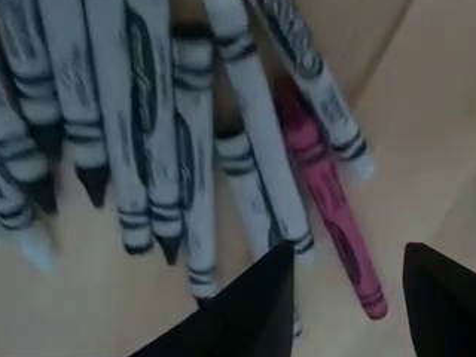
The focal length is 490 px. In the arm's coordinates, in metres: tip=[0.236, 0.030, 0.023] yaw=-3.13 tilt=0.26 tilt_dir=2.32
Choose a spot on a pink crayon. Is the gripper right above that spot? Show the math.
Pink crayon: pixel (313, 161)
Going straight down, the gripper lands at: (325, 188)
Gap right in the image: about -0.004 m
Gap up in the image: about 0.009 m
Image right, in the arm's axes = (cos(yaw), sin(yaw)) = (cos(-3.13), sin(-3.13)) = (-1.000, -0.012)
Image up, in the arm's axes = (-sin(yaw), cos(yaw)) = (0.012, -1.000)
Move = gap right * image right + gap up * image up = -0.004 * (-1.000, -0.012) + 0.009 * (0.012, -1.000) = (0.004, -0.009) m
Target = tip + move = (0.236, 0.030) + (0.004, -0.009) = (0.240, 0.021) m
Distance to move = sqrt(0.004^2 + (-0.009)^2) = 0.010 m
Lined up (within 0.02 m)? 0.010 < 0.02, so yes
